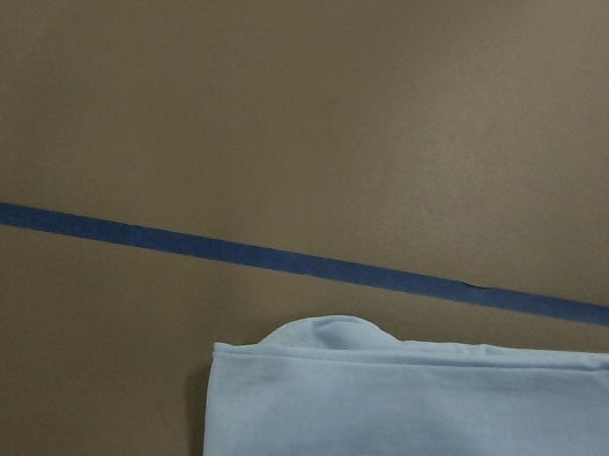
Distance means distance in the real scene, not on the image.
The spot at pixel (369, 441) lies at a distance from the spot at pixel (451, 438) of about 1.4 inches.
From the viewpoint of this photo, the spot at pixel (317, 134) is 10.9 inches away.
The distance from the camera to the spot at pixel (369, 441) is 8.9 inches.
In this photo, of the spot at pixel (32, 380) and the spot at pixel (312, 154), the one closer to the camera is the spot at pixel (32, 380).
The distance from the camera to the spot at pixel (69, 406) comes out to 8.5 inches.
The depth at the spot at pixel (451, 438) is 9.1 inches.
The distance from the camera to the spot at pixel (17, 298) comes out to 8.9 inches.
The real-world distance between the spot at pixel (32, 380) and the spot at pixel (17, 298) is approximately 1.4 inches.
